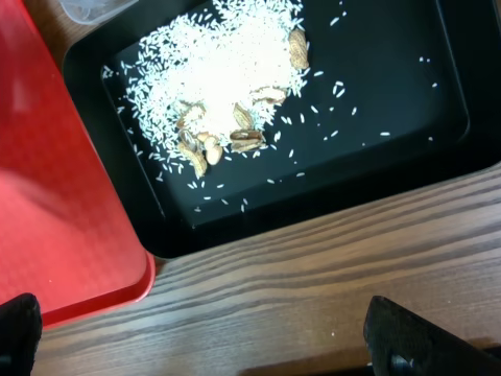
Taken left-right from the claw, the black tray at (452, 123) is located 173 mm right.
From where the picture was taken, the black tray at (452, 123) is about 234 mm away.
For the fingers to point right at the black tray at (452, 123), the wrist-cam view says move up.
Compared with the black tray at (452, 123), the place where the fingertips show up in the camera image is lower.
